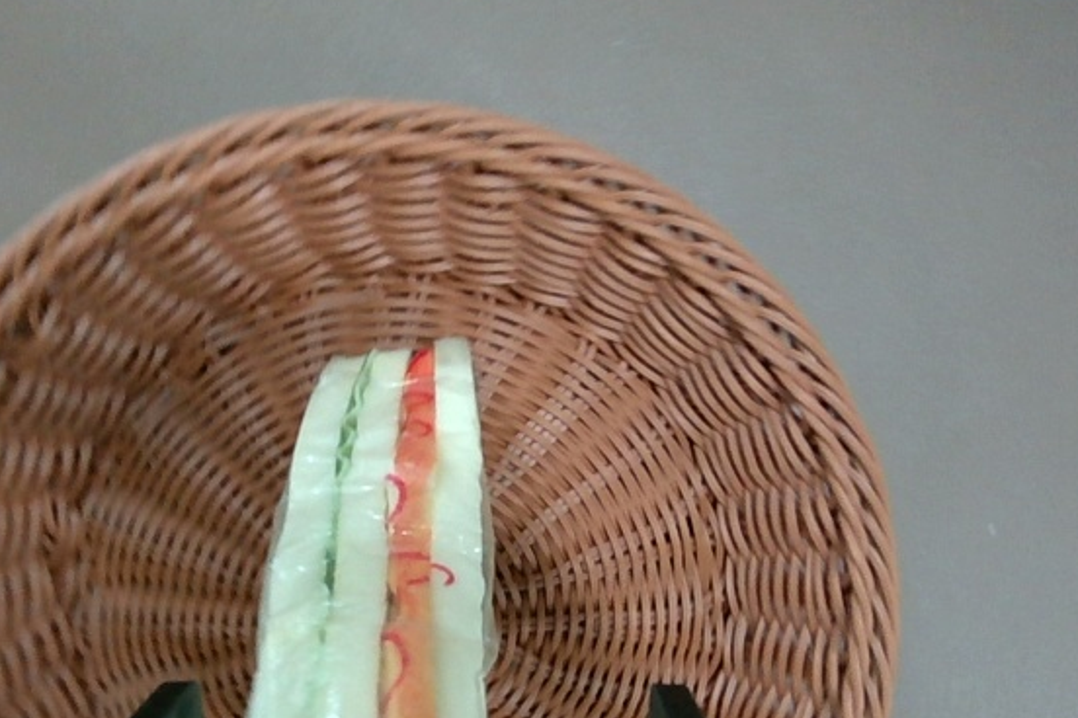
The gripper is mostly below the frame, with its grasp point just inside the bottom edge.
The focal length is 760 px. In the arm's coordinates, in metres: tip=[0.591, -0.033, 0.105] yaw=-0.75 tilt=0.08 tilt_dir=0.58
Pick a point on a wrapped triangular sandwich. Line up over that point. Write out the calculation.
Wrapped triangular sandwich: pixel (383, 619)
Where the gripper would land: (431, 695)
Offset right in the image ~ -0.009 m
Offset up in the image ~ 0.017 m
Image right, in the arm's axes = (cos(yaw), sin(yaw)) = (cos(-0.75), sin(-0.75)) = (0.732, -0.682)
Image up, in the arm's axes = (-sin(yaw), cos(yaw)) = (0.682, 0.732)
Move = offset right * image right + offset up * image up = -0.009 * (0.732, -0.682) + 0.017 * (0.682, 0.732) = (0.005, 0.019) m
Target = tip + move = (0.591, -0.033) + (0.005, 0.019) = (0.596, -0.014) m
Distance to move = sqrt(0.005**2 + 0.019**2) = 0.01965 m
Lined up to begin with (within 0.02 m)? 0.01965 < 0.02, so yes
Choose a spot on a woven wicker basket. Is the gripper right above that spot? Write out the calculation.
Woven wicker basket: pixel (676, 424)
Where the gripper would land: (431, 695)
Offset right in the image ~ 0.077 m
Offset up in the image ~ 0.052 m
Image right, in the arm's axes = (cos(yaw), sin(yaw)) = (cos(-0.75), sin(-0.75)) = (0.732, -0.682)
Image up, in the arm's axes = (-sin(yaw), cos(yaw)) = (0.682, 0.732)
Move = offset right * image right + offset up * image up = 0.077 * (0.732, -0.682) + 0.052 * (0.682, 0.732) = (0.092, -0.014) m
Target = tip + move = (0.591, -0.033) + (0.092, -0.014) = (0.683, -0.047) m
Distance to move = sqrt(0.092**2 + (-0.014)**2) = 0.093 m
Lined up (within 0.02 m)? 0.093 >= 0.02, so no
